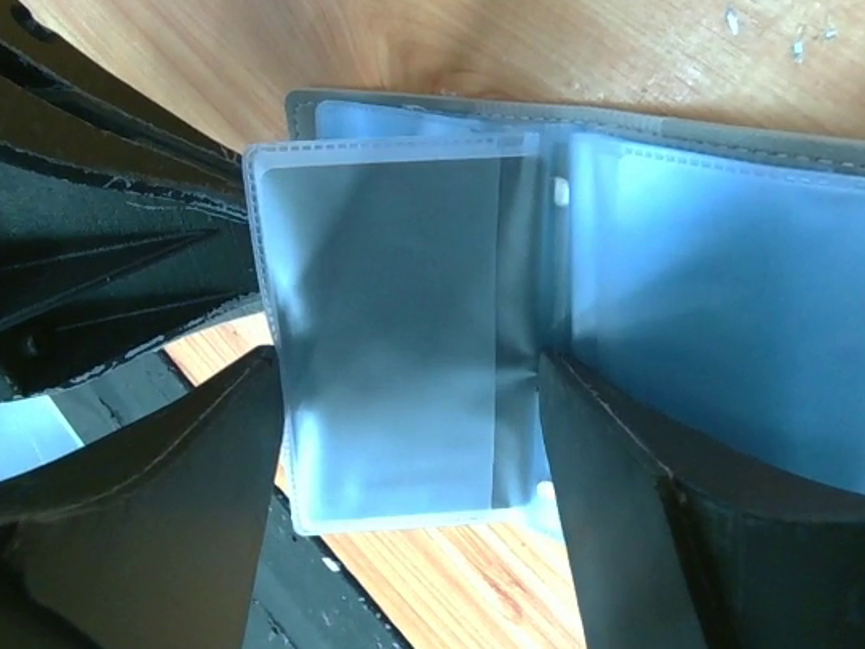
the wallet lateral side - Right
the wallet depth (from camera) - 11 centimeters
